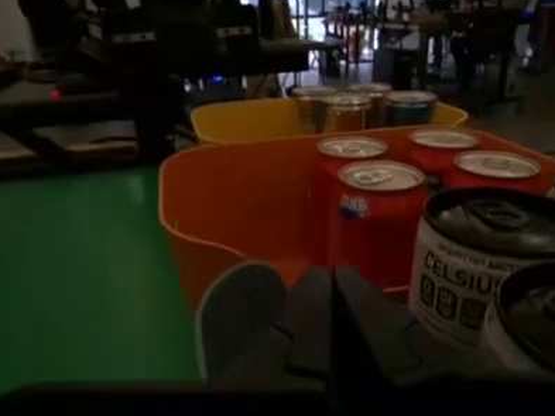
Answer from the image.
[request] I want the one farther from the camera, pixel (115, 130) or the dark grey cans at (475, 288). Answer in a sentence.
[reply] The more distant is pixel (115, 130).
[request] Of the red cans at (367, 217) and pixel (383, 11), which is a longer way from the camera? Answer in a sentence.
[reply] Pixel (383, 11) is the farther one.
[request] Work out how much farther pixel (180, 126) lies from the camera than pixel (380, 117) does. [mm] Tell me briefly.
[reply] About 252 millimeters further away.
[request] how far away is the dark grey cans at (475, 288) from pixel (422, 262)
[mm] Tell me briefly.
[reply] Close to 21 millimeters.
[request] Nearer to camera: pixel (422, 262), or pixel (431, 363)? Tell me briefly.
[reply] Going with pixel (431, 363).
[request] Check whether the distance from the camera to pixel (129, 257) is below 240 millimeters.
[reply] no
[request] Length of the straight line joining the red cans at (367, 217) and pixel (383, 11) (mm)? Tell me briefly.
[reply] Best guess: 5163 millimeters.
